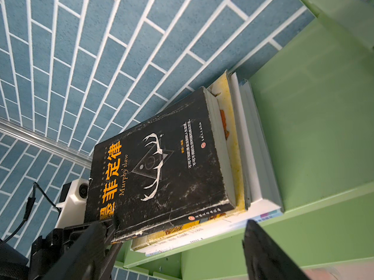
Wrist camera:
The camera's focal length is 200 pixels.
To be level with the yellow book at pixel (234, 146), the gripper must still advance 0.12 meters.
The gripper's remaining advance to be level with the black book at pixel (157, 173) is 0.13 meters.
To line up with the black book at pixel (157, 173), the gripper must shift left.
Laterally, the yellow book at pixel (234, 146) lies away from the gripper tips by 0.07 meters right.
